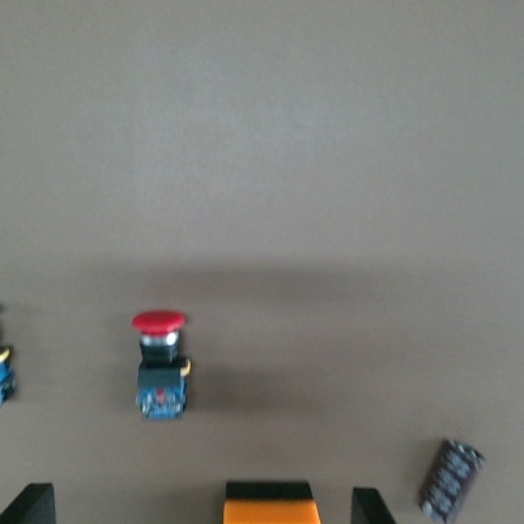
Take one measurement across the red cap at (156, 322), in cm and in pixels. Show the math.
Physical size ≈ 3.8 cm
Opposite edges: (132, 322), (184, 322)
Size in pixels = 184 − 132 = 52 px
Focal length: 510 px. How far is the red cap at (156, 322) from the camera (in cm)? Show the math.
Distance from the camera = focal length × physical size / size in pixels = 510 × 3.8 / 52 = 37.3 cm
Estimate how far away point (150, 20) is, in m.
0.34
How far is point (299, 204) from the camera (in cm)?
37.3
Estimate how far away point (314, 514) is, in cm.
38.1
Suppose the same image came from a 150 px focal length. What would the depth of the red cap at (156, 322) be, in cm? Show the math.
Distance from the camera = focal length × physical size / size in pixels = 150 × 3.8 / 52 = 11.0 cm
